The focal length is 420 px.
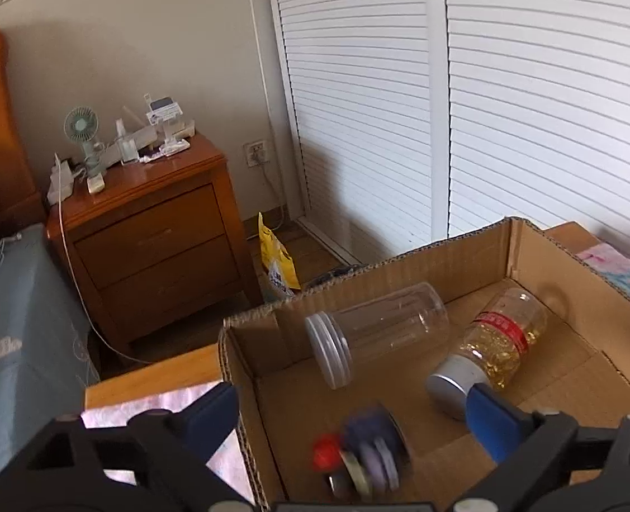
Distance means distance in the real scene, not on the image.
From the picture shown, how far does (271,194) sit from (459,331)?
1290mm

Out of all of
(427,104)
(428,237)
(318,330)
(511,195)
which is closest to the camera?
(318,330)

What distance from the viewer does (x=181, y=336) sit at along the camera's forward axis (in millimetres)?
1144

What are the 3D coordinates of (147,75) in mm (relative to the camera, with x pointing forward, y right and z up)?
(1128, -520, 558)

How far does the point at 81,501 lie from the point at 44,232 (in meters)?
1.045

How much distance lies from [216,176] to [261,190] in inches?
20.56

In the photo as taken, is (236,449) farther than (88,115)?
No

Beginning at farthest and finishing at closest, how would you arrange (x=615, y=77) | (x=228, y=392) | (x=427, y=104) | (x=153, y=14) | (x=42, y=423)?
(x=153, y=14) > (x=427, y=104) > (x=42, y=423) > (x=615, y=77) > (x=228, y=392)

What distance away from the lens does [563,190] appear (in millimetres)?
517

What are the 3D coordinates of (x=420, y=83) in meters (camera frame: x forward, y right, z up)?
(0.732, 0.193, 0.333)

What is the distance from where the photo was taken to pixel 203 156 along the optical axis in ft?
3.190

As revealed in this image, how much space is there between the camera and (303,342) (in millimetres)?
299

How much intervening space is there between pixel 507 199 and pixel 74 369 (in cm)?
86.1

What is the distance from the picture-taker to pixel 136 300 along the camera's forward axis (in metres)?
1.026

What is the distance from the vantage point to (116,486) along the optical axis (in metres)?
0.062

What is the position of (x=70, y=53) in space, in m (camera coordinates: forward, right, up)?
(0.968, -0.727, 0.603)

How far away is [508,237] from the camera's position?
0.323 metres

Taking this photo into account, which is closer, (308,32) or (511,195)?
(511,195)

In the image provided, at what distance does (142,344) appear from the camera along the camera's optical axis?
112.9 centimetres

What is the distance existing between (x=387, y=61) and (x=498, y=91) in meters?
0.314

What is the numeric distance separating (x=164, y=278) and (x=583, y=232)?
0.945 meters

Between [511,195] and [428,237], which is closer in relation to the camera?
[511,195]

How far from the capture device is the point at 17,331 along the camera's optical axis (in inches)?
22.81
